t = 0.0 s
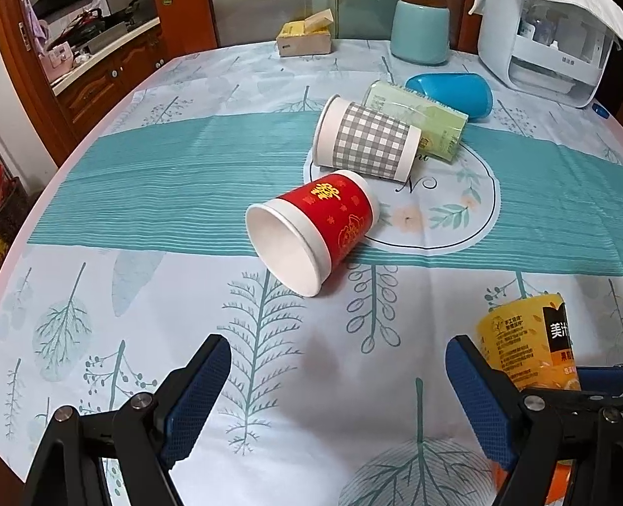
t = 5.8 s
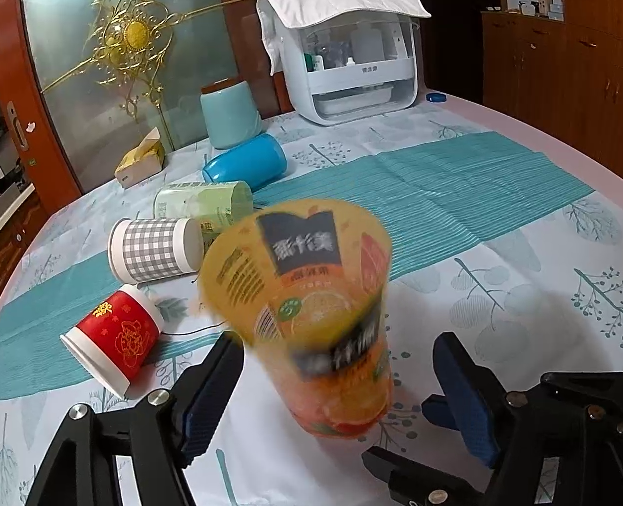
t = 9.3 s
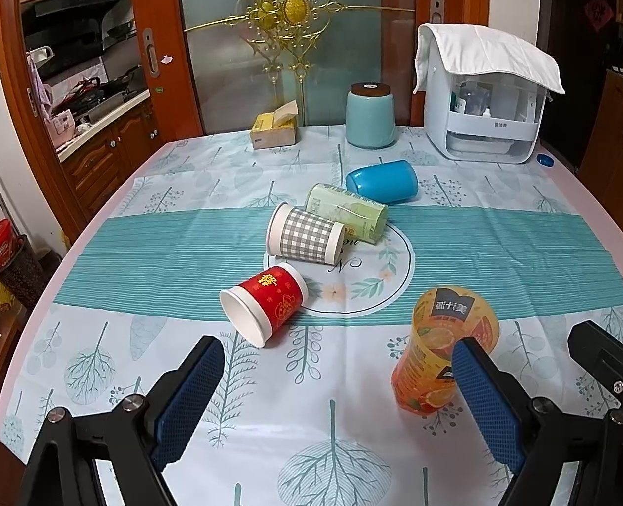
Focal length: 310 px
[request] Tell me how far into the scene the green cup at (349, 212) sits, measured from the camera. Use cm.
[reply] Around 39.9 centimetres
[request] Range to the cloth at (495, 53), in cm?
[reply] Around 40.9 centimetres
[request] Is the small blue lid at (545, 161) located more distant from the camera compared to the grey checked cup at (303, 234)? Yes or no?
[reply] Yes
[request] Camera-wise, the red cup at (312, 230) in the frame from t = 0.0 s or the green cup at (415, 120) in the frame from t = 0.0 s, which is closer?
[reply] The red cup
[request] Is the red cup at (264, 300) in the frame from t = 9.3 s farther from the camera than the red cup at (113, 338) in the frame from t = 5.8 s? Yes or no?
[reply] Yes
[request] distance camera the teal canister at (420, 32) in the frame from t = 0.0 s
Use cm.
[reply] Around 41.6 centimetres
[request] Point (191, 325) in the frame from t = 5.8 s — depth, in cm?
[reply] Around 25.0 centimetres
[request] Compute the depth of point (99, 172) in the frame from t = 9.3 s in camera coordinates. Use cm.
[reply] Around 129.8 centimetres
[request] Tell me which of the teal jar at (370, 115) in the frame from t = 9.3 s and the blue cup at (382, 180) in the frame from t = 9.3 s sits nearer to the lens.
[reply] The blue cup
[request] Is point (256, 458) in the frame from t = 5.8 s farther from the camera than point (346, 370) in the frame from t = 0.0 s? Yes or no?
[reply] No
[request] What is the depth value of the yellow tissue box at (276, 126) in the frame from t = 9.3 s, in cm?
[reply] Around 66.4 centimetres
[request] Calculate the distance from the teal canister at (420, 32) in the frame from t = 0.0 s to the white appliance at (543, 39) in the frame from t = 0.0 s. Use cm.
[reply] Around 23.3 centimetres
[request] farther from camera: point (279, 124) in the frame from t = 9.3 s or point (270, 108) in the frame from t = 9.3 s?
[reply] Point (270, 108) in the frame from t = 9.3 s
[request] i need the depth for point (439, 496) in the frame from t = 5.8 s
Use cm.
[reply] Around 7.4 centimetres
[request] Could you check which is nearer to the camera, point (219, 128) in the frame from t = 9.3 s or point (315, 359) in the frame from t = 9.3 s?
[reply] Point (315, 359) in the frame from t = 9.3 s
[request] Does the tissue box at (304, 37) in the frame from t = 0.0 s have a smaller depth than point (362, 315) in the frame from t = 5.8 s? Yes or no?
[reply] No
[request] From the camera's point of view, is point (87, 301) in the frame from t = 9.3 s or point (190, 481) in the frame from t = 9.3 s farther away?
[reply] Point (87, 301) in the frame from t = 9.3 s
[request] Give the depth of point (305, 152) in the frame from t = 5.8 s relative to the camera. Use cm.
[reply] Around 48.1 centimetres
